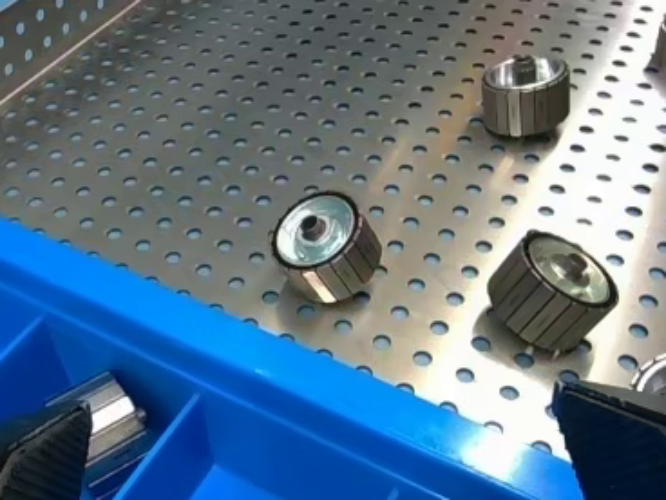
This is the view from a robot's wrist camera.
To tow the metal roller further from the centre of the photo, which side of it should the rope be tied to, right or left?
right

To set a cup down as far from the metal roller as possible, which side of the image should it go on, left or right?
left

